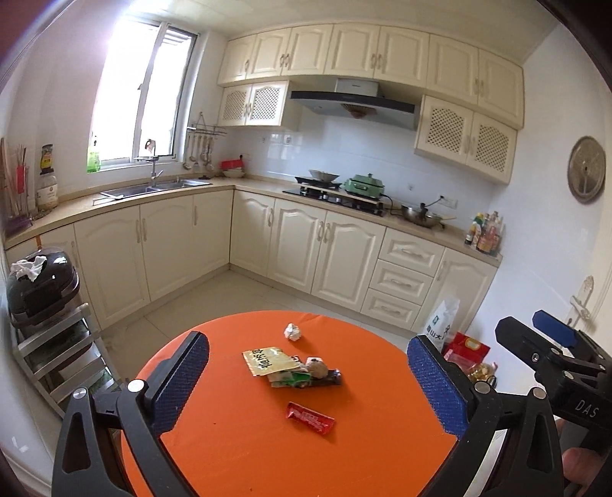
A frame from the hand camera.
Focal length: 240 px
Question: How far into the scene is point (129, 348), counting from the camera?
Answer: About 1.04 meters.

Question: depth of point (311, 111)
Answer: About 1.94 meters.

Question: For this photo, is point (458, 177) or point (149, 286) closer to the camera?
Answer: Point (149, 286).

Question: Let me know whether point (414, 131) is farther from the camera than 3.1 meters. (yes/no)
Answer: No.

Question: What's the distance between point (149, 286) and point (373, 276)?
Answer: About 1.55 meters.

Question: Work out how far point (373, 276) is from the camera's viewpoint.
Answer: About 1.68 meters.

